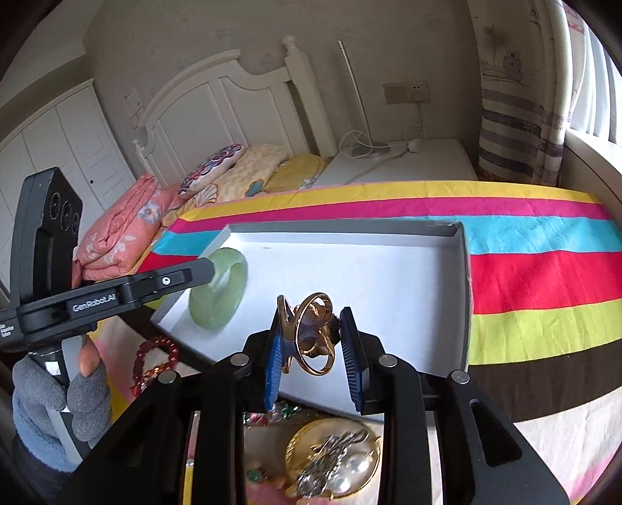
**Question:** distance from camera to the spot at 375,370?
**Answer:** 7.4 centimeters

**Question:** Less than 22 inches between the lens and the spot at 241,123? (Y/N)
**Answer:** N

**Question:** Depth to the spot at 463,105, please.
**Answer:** 64.4 centimeters

